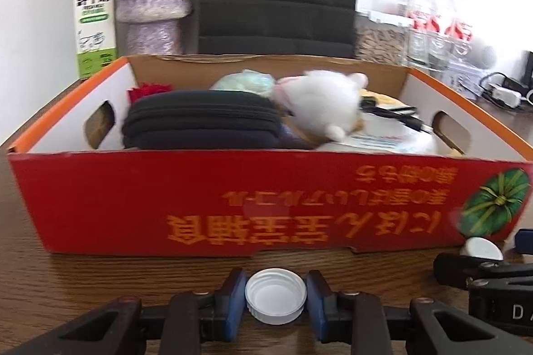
**Question:** If the screen darkens row by row starting at the top, which of the white plush toy or the white bottle cap located at [275, 293] goes dark first?
**Answer:** the white plush toy

**Question:** Would the white plush toy lead if the white bottle cap located at [275, 293] and the white plush toy got reeled in toward the camera together?
**Answer:** no

**Question:** With pixel rows counted downward from the top edge, which has the smaller row number, the white plush toy or the white bottle cap located at [275, 293]?
**Answer:** the white plush toy

